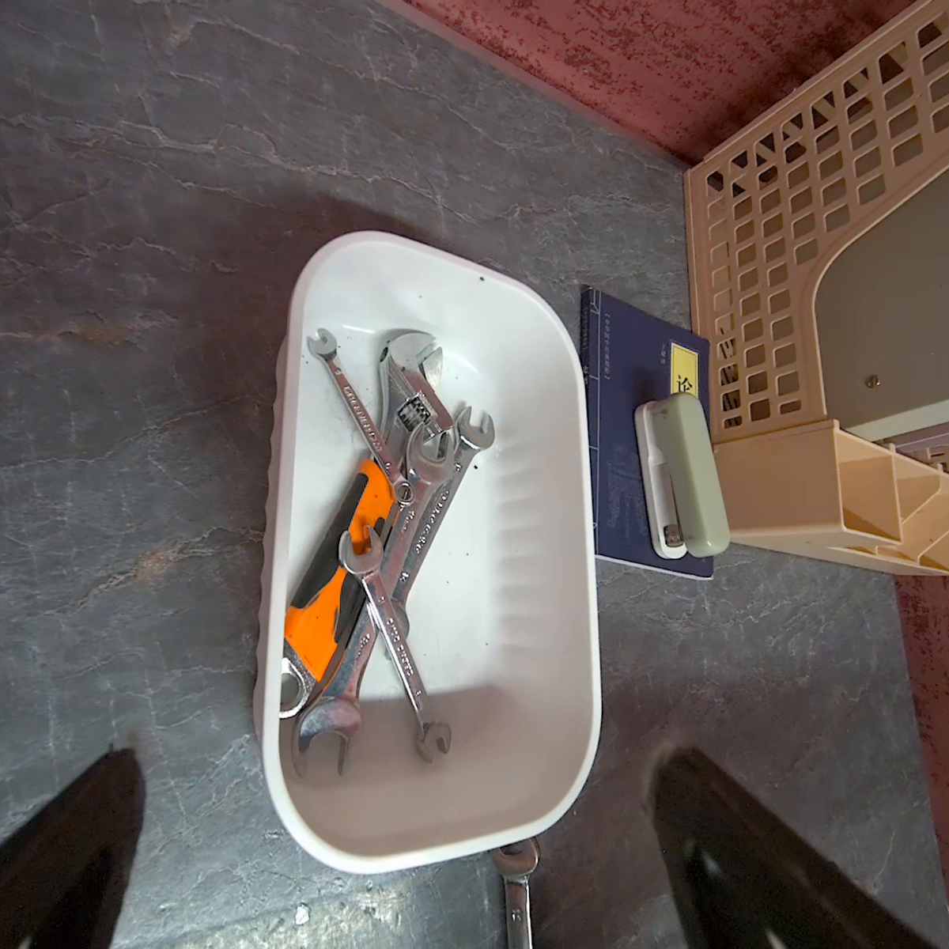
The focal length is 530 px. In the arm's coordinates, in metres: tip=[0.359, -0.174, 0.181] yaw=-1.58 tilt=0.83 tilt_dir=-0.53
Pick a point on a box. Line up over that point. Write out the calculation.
Box: pixel (572, 493)
Going straight down, the gripper lands at: (216, 669)
Gap right in the picture: about 0.166 m
Gap up in the picture: about 0.081 m
Picture right, in the arm's axes = (cos(yaw), sin(yaw)) = (cos(-1.58), sin(-1.58)) = (-0.009, -1.000)
Picture up, in the arm's axes = (-sin(yaw), cos(yaw)) = (1.000, -0.009)
Move = gap right * picture right + gap up * picture up = 0.166 * (-0.009, -1.000) + 0.081 * (1.000, -0.009) = (0.080, -0.167) m
Target = tip + move = (0.359, -0.174) + (0.080, -0.167) = (0.439, -0.341) m
Length of the move = sqrt(0.080^2 + (-0.167)^2) = 0.185 m
Lined up before moving (within 0.02 m)? 0.185 >= 0.02, so no
